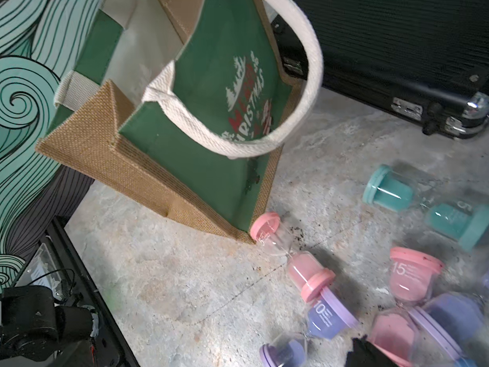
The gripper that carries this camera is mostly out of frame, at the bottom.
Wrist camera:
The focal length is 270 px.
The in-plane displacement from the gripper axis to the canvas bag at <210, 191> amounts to 0.5cm to the left and 3.3cm down.
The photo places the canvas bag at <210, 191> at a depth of 29.8cm.
